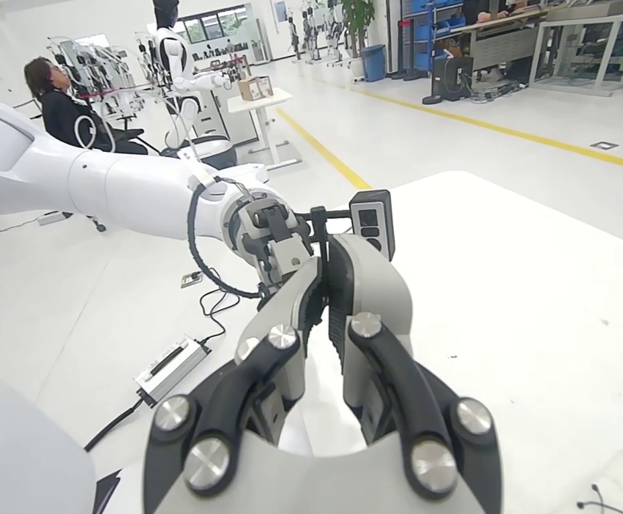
**Question:** How far is point (452,490) from me, looking through this camera? Give it in metres. Format: JSON
**Answer:** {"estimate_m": 0.05}

**Question:** What depth would a depth sensor at the camera report for point (16,27)? Give it in metres. Format: JSON
**Answer:** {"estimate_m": 4.60}

**Question:** So how far is point (17,1) from point (9,87)? Give it in metres. Format: JSON
**Answer:** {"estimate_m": 1.19}

**Question:** Point (9,87) is how far from the camera? Give it in metres. Format: JSON
**Answer:** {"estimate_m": 4.79}

**Question:** What distance is point (49,271) from the camera at? Give it in metres. Format: JSON
**Answer:** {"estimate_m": 2.26}

